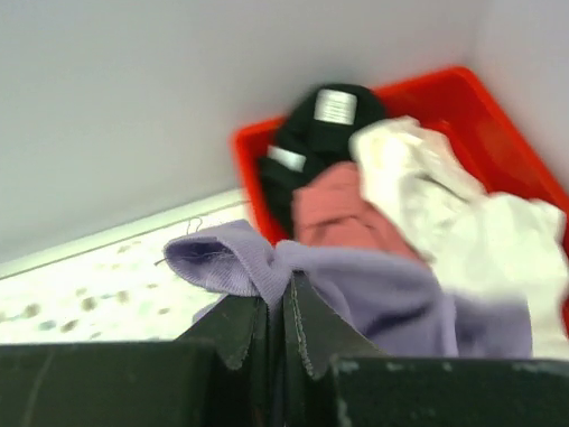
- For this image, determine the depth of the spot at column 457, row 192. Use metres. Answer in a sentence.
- The range from the camera to the spot at column 457, row 192 is 0.476 metres.
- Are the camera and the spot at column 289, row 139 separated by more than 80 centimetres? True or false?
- false
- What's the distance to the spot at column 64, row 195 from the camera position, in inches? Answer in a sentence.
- From the viewpoint of this photo, the spot at column 64, row 195 is 19.7 inches away.
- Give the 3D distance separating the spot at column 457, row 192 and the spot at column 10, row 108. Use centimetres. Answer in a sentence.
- distance from the spot at column 457, row 192 to the spot at column 10, row 108 is roughly 44.8 centimetres
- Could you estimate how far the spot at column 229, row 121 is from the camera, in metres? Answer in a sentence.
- The spot at column 229, row 121 has a depth from the camera of 0.487 metres.
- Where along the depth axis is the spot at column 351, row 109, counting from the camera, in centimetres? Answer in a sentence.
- Seen from the camera, the spot at column 351, row 109 lies at a depth of 46.8 centimetres.
